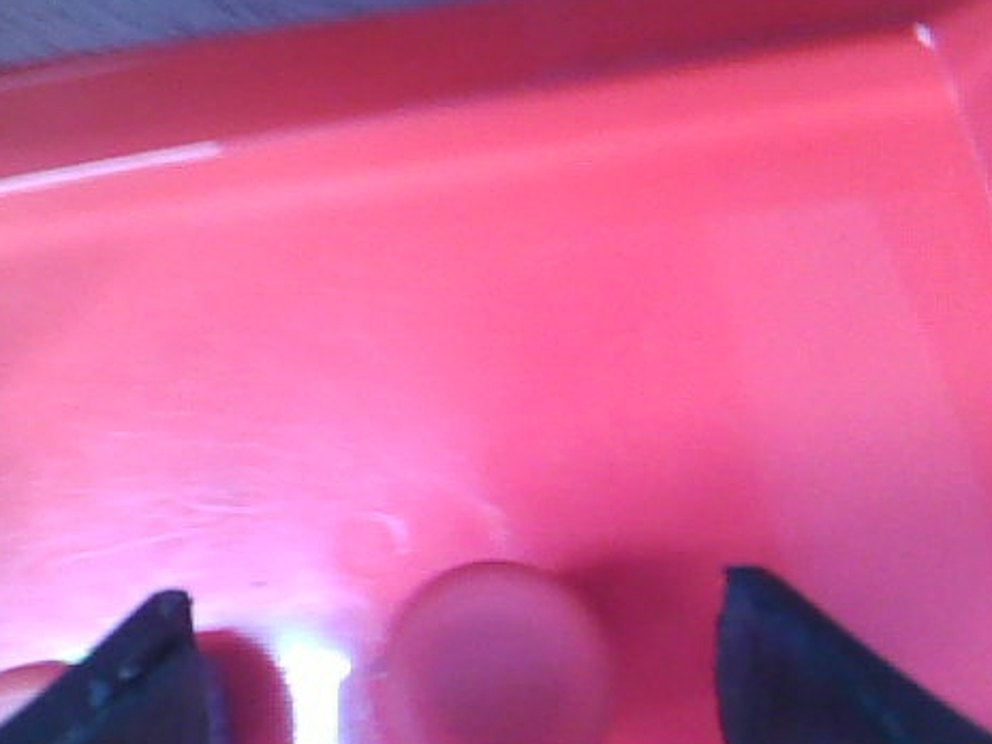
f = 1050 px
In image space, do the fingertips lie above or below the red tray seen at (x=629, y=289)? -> In the camera image, the fingertips are below the red tray seen at (x=629, y=289).
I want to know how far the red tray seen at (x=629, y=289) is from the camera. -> Roughly 25.8 cm from the viewpoint.
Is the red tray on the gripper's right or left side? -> Right for the red tray.
